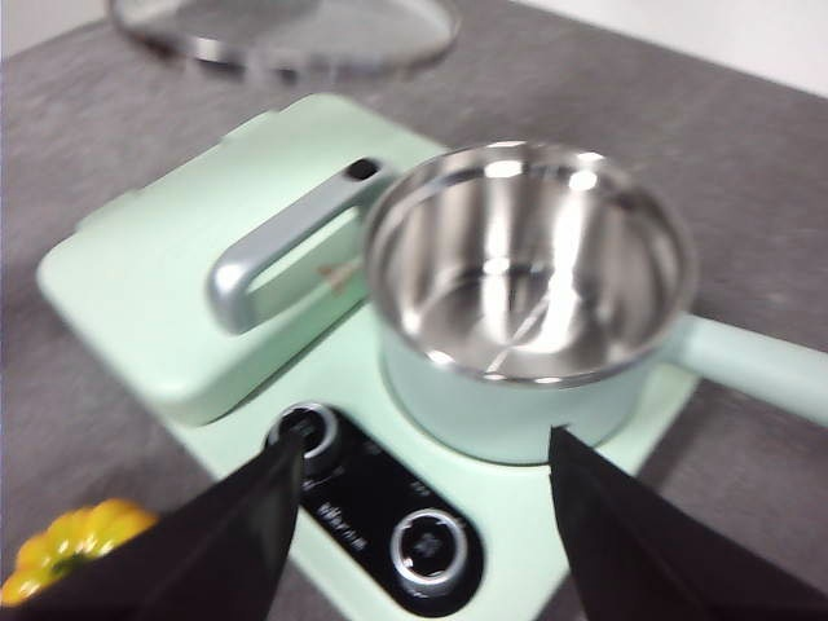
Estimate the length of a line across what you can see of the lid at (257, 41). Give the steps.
Physical size ~ 17.9 cm
Edges: (140, 41), (453, 41)
Size in pixels = 453 - 140 = 313 px
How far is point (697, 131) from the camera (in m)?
0.565
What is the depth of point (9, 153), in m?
0.589
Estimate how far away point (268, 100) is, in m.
0.632
